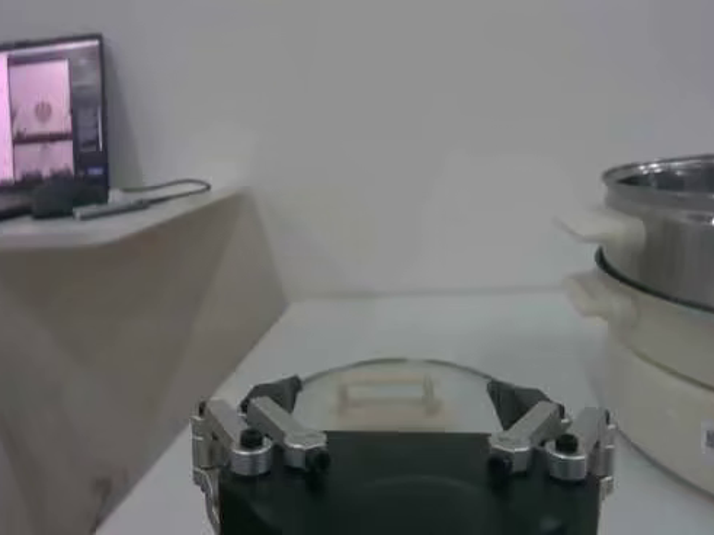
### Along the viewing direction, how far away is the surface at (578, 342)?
roughly 22.8 inches

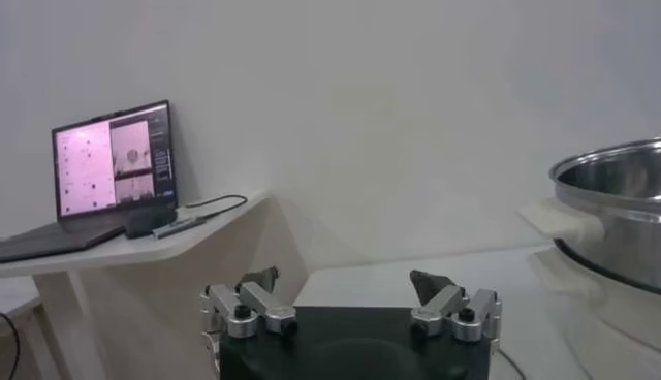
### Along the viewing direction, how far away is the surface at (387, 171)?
roughly 29.3 inches

